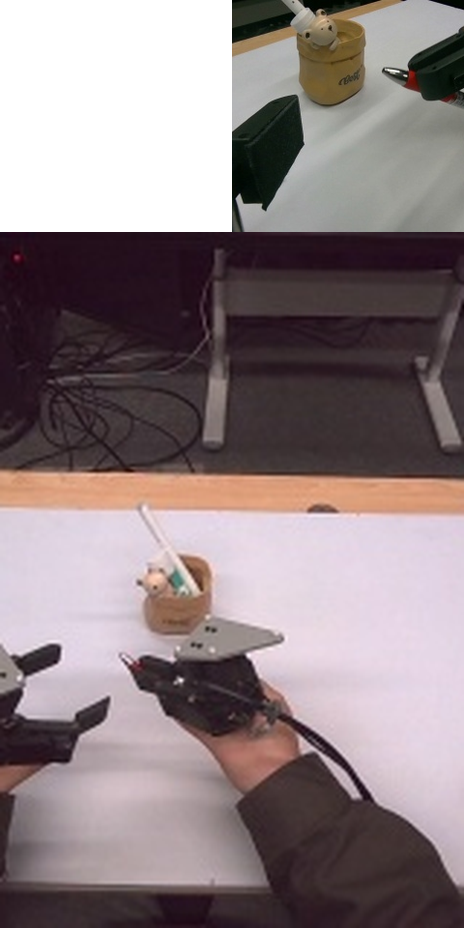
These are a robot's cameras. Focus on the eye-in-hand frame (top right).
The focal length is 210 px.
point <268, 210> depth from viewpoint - 17.8 cm
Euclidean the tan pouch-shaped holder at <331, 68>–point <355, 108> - 5.9 cm
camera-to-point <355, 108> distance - 26.1 cm
